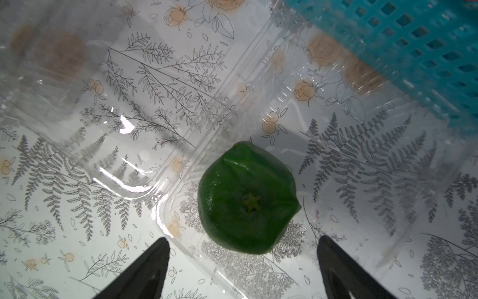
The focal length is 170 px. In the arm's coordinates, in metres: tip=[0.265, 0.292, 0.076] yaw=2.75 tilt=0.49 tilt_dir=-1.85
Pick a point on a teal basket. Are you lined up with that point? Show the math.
Teal basket: pixel (414, 38)
Where the gripper would land: (245, 209)
Error right in the picture ≈ 0.116 m
Error up in the picture ≈ 0.123 m
Picture right, in the arm's axes = (cos(yaw), sin(yaw)) = (cos(2.75), sin(2.75)) = (-0.924, 0.382)
Picture up, in the arm's axes = (-sin(yaw), cos(yaw)) = (-0.382, -0.924)
Move = error right × picture right + error up × picture up = 0.116 × (-0.924, 0.382) + 0.123 × (-0.382, -0.924) = (-0.154, -0.069) m
Goal = tip + move = (0.265, 0.292) + (-0.154, -0.069) = (0.111, 0.223) m
Length of the move = √((-0.154)² + (-0.069)²) = 0.169 m
Lined up (within 0.02 m)? 0.169 ≥ 0.02, so no
